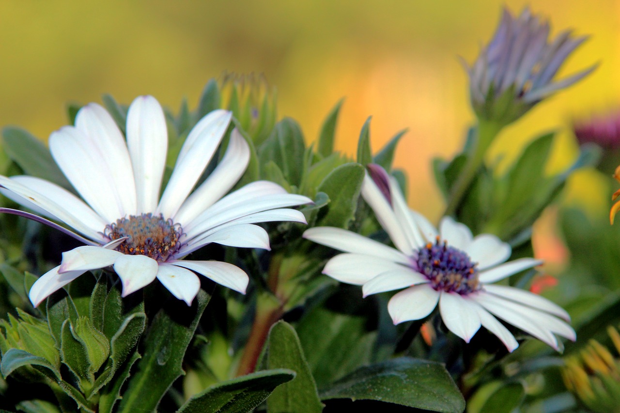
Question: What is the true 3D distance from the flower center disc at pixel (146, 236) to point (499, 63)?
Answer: About 10.4 centimeters, straight-line.

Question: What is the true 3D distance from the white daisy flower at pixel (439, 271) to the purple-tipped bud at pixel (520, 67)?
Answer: About 6.8 centimeters, straight-line.

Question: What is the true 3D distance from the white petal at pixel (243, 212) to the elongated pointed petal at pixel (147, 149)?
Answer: About 2.9 centimeters, straight-line.

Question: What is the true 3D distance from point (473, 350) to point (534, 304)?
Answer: About 1.5 centimeters, straight-line.

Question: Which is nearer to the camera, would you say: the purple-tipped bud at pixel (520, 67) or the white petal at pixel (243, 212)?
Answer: Closer: the white petal

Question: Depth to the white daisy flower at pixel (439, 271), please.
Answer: Close to 18.9 centimeters.

